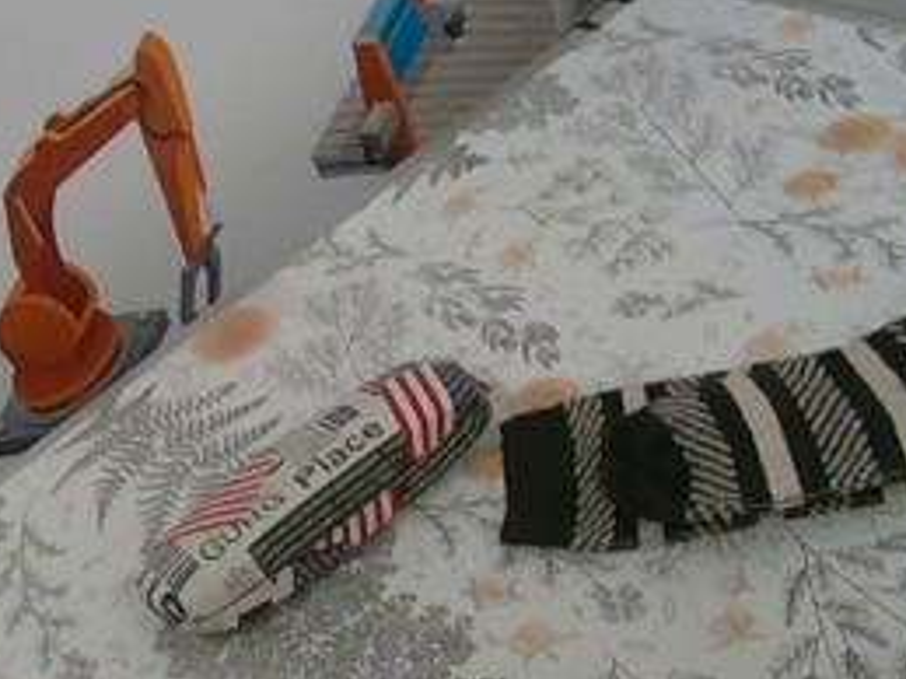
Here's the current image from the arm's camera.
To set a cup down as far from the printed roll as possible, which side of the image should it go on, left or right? right
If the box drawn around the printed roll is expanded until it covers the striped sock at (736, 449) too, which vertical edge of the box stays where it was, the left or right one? left
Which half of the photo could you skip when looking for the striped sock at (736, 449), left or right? left
